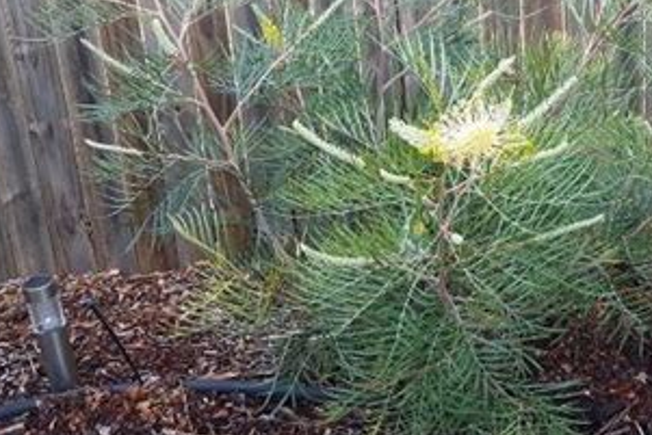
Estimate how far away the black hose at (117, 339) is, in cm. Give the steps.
Edges: (87, 298), (142, 382)
True size ~ 20.3 cm
Size in the image = sqrt((142 - 87)**2 + (382 - 298)**2) = 100 px
Focal length ~ 1120 px
Depth = focal length * true size / size in the image = 1120 * 20.3 / 100 = 227.4 cm
